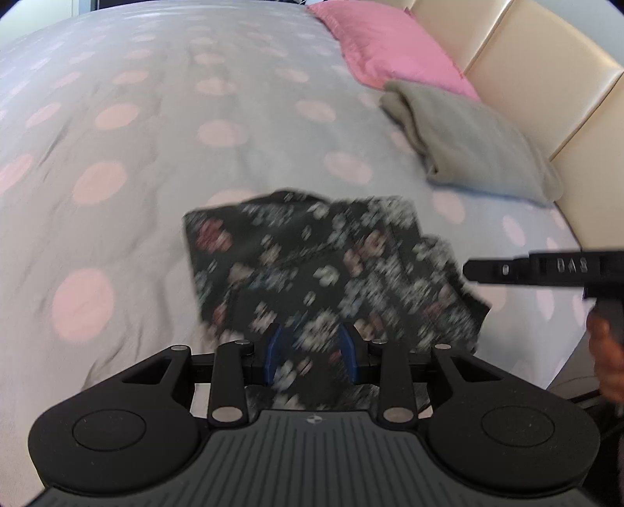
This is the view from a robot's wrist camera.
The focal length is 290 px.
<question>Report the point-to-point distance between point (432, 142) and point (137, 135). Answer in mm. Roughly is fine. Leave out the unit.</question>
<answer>445</answer>
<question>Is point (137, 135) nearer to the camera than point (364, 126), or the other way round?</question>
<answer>point (137, 135)</answer>
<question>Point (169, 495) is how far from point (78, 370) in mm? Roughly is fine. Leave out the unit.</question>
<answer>229</answer>
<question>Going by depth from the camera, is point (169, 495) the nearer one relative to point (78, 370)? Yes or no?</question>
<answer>yes</answer>
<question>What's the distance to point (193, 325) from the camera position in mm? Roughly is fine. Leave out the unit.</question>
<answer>230</answer>
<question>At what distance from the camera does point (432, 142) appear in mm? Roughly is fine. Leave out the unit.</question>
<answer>425</answer>
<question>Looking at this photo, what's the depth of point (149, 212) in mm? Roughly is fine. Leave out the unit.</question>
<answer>269</answer>
